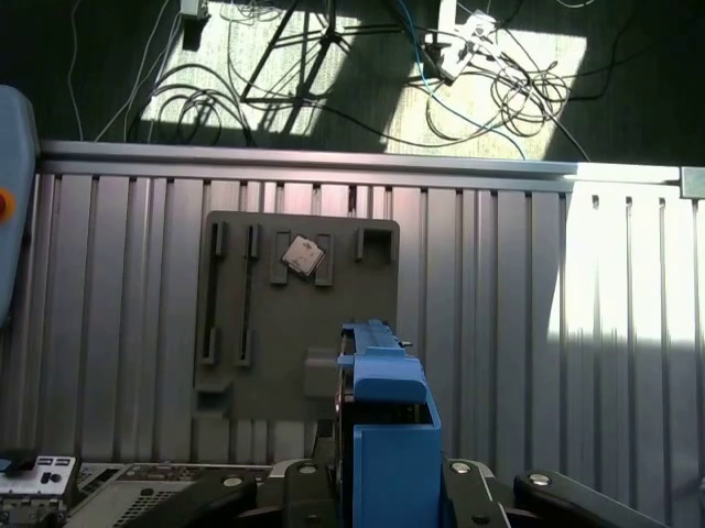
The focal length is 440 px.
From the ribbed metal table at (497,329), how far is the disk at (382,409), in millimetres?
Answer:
401 millimetres.
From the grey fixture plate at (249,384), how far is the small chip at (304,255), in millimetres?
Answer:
146 millimetres.
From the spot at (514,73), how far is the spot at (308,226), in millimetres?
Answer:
1236 millimetres.
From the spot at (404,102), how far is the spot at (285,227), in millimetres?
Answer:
1051 millimetres.
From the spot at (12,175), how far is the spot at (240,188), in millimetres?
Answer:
221 millimetres.
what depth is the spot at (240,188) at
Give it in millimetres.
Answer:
480 millimetres.
